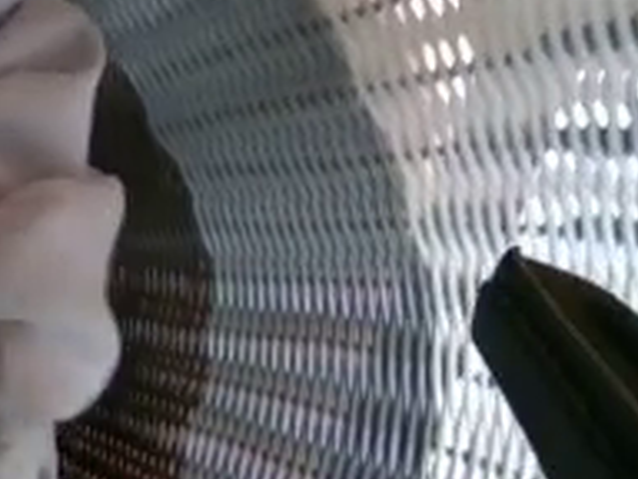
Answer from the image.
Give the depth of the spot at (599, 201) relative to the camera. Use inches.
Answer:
17.2 in
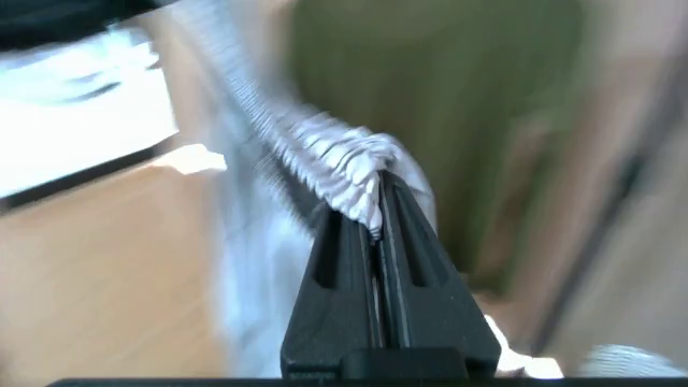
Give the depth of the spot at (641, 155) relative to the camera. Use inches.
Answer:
22.6 in
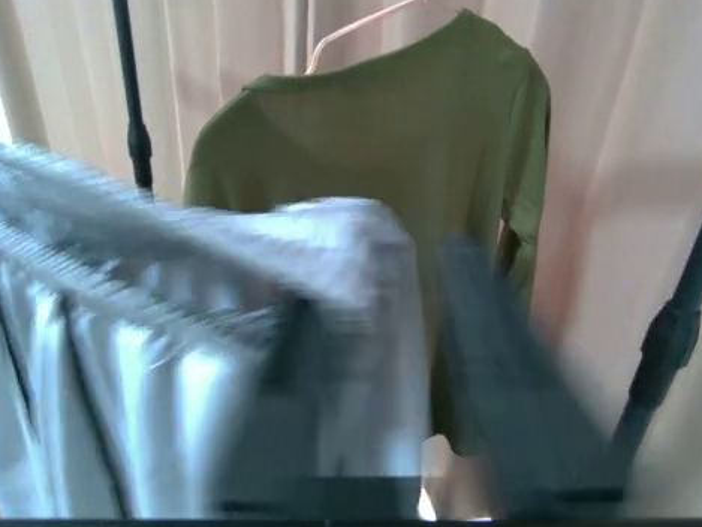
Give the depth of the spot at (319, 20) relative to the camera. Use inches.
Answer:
26.6 in
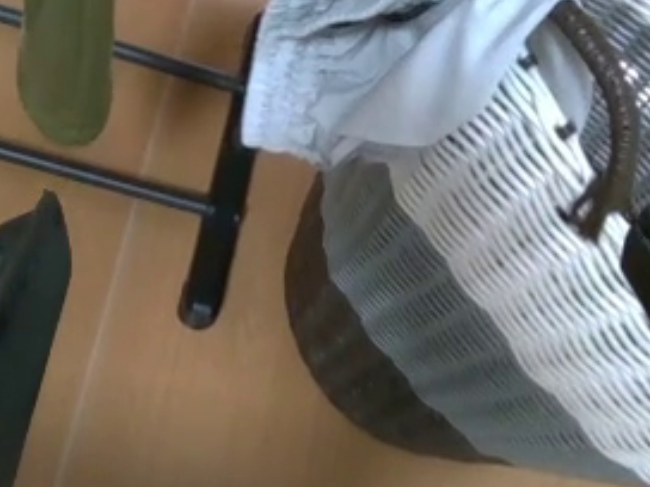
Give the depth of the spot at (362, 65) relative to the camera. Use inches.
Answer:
16.2 in
